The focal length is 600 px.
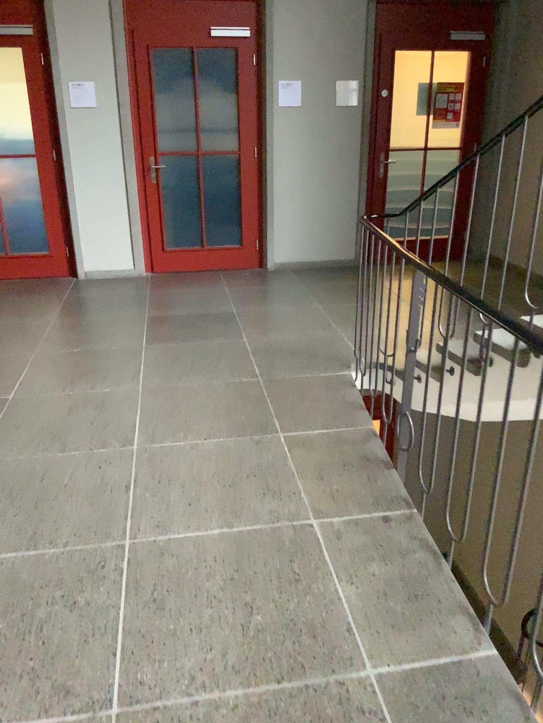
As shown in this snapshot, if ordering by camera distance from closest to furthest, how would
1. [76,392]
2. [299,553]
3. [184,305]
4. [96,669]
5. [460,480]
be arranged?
[96,669], [460,480], [299,553], [76,392], [184,305]

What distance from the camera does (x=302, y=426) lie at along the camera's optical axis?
297cm

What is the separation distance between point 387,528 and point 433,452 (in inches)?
13.2

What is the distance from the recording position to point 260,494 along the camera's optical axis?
8.02 ft

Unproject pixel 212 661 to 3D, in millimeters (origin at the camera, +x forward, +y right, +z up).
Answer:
(1688, -164, -864)

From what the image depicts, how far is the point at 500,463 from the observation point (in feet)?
5.49

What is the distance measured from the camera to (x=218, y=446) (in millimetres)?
2789

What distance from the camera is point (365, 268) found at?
316cm

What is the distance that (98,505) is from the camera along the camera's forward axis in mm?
2361

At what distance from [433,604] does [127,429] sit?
5.43 ft

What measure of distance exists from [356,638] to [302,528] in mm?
527

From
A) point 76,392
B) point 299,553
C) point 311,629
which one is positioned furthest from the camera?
point 76,392

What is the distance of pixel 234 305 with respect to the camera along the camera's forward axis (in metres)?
4.89

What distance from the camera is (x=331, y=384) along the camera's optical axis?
3.44 meters

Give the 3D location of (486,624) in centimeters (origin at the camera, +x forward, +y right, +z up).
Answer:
(178, 64, -80)

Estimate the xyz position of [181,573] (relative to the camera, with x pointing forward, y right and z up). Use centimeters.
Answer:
(201, -30, -74)

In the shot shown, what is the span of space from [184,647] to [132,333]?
2.78m

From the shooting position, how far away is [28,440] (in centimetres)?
284

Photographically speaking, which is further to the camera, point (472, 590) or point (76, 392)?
point (76, 392)

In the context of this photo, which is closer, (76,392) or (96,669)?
(96,669)

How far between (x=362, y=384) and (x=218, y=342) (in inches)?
48.2

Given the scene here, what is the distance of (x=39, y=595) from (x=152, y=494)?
62cm

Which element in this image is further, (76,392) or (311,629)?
(76,392)
